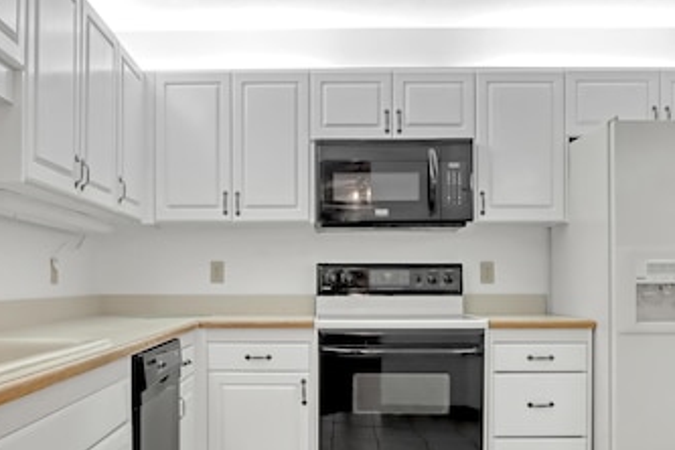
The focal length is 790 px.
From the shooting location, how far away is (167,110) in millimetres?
3905

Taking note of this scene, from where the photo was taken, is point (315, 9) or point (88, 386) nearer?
point (88, 386)

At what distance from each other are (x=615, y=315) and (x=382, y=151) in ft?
4.32

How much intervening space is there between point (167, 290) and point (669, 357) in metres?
2.42

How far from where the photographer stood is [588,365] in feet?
11.8

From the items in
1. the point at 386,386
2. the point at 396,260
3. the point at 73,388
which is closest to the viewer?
the point at 73,388

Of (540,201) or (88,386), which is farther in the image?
(540,201)

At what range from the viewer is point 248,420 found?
11.6 feet

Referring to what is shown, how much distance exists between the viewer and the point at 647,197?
3.40 meters

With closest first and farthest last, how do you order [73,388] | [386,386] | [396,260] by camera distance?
[73,388]
[386,386]
[396,260]

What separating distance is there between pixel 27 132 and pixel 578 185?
2613 mm

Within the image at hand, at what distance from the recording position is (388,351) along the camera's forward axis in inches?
139

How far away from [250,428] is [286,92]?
164cm

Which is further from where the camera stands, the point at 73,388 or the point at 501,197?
the point at 501,197

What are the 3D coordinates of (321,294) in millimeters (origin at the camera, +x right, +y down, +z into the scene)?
(-89, 366, 4109)

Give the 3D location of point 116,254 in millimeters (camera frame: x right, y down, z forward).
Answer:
(-1185, 158, 4140)

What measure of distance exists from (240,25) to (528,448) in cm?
259

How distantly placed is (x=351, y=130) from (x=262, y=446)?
1582 millimetres

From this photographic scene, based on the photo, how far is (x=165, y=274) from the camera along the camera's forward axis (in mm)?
4146

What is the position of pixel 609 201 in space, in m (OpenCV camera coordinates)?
(1.15, -0.10, 3.45)

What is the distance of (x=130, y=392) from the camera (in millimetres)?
2258

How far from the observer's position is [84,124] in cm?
278

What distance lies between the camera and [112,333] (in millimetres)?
2739
